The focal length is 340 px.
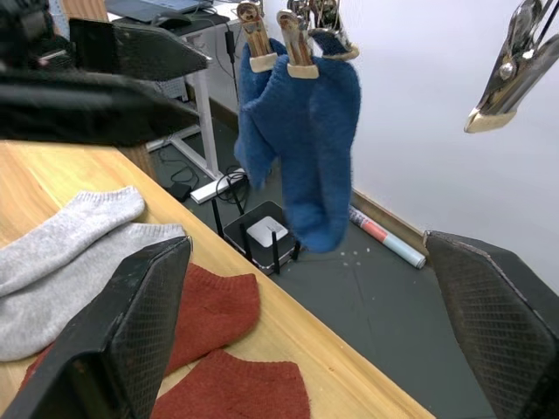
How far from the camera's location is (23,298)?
0.287 m

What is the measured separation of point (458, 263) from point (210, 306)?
236 mm

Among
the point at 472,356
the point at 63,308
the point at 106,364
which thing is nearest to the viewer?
the point at 106,364

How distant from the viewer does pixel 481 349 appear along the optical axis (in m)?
0.077

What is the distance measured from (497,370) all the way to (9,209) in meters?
0.472

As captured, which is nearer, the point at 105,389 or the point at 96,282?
the point at 105,389

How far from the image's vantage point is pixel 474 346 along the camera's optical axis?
7.9cm

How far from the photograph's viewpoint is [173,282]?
0.087 meters

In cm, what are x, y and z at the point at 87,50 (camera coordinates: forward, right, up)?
(16.4, -9.4, 7.7)

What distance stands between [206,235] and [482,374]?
0.301m

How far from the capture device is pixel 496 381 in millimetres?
71

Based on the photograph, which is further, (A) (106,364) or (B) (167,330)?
(B) (167,330)

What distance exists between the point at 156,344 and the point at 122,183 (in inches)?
15.06

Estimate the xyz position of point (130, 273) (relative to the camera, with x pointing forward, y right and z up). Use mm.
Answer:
(73, -32, -14)

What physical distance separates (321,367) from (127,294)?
0.747 feet

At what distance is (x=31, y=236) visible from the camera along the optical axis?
13.22 inches

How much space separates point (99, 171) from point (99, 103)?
36.9cm

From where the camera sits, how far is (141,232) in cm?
34.1

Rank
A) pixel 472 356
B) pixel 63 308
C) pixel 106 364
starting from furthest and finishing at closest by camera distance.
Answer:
1. pixel 63 308
2. pixel 472 356
3. pixel 106 364

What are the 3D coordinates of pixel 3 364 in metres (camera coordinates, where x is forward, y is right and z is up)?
(0.262, -0.215, -0.123)

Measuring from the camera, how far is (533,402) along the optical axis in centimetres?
6.2

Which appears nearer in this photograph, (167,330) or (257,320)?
(167,330)

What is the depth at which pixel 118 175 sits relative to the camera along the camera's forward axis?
1.405ft
